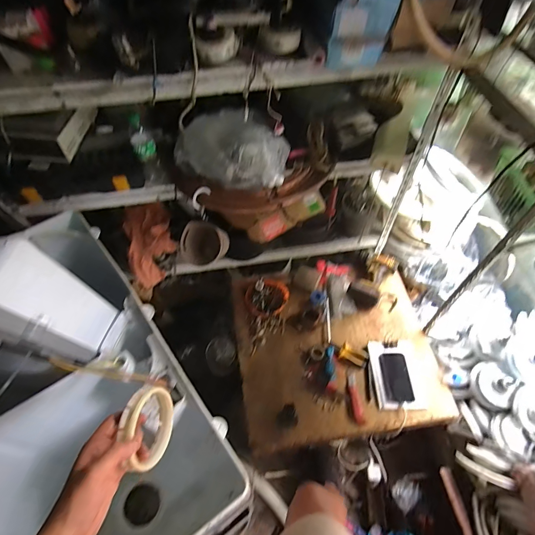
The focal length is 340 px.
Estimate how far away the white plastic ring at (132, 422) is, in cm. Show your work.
Opposite edges: (151, 385), (139, 473)
True span ≈ 11.5 cm
Apparent span = √((151 − 139)² + (473 − 385)²) = 89 px
Distance from the camera = focal length × true span / apparent span = 340 × 11.5 / 89 = 43.9 cm
